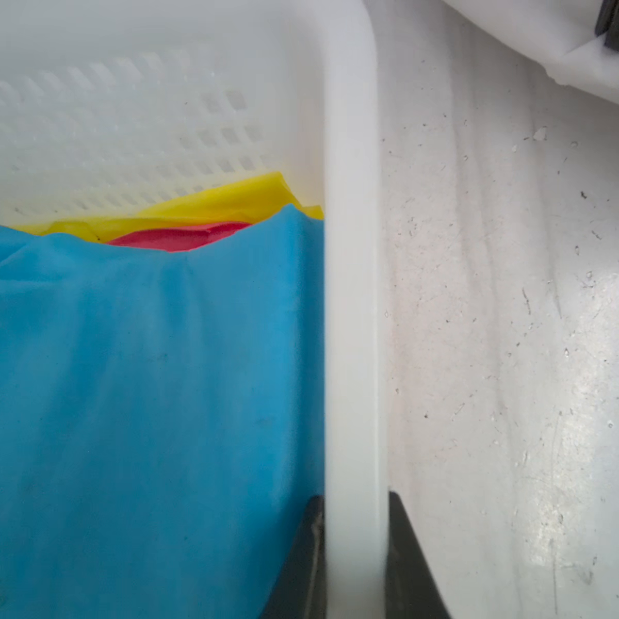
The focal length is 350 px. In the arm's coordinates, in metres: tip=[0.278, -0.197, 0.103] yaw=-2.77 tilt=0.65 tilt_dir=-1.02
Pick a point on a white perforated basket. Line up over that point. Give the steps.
White perforated basket: pixel (15, 110)
Where the gripper would land: (342, 505)
Gap right in the picture: about -0.126 m
Gap up in the picture: about 0.128 m
Picture right, in the arm's axes = (cos(yaw), sin(yaw)) = (cos(-2.77), sin(-2.77)) = (-0.932, -0.363)
Picture up, in the arm's axes = (-sin(yaw), cos(yaw)) = (0.363, -0.932)
Move = gap right * picture right + gap up * picture up = -0.126 * (-0.932, -0.363) + 0.128 * (0.363, -0.932) = (0.164, -0.074) m
New position = tip + move = (0.278, -0.197) + (0.164, -0.074) = (0.442, -0.271) m
Length of the move = sqrt(0.164^2 + (-0.074)^2) = 0.180 m
Lined up before the move (within 0.02 m)? 0.180 >= 0.02, so no
